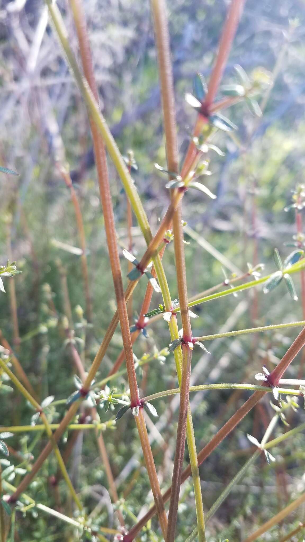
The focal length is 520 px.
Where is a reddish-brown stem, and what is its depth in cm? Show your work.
Pixel: (81, 241)
Edge pixels: (63, 166), (91, 320)
Apparent size = √((91 - 63)² + (320 - 166)²) = 157 px
True size ≈ 5.2 cm
Depth = focal length · true size / apparent size = 520 · 5.2 / 157 = 17.2 cm
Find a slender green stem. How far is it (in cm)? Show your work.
Pixel: (220, 387)
Edge pixels: (142, 399), (298, 390)
Apparent size = √((298 - 142)² + (399 - 390)²) = 156 px
True size ≈ 2.9 cm
Depth = focal length · true size / apparent size = 520 · 2.9 / 156 = 9.7 cm
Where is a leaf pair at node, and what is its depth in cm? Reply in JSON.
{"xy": [282, 273], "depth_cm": 8.9}
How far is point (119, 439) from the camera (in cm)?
23.1
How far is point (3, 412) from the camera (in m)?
0.235
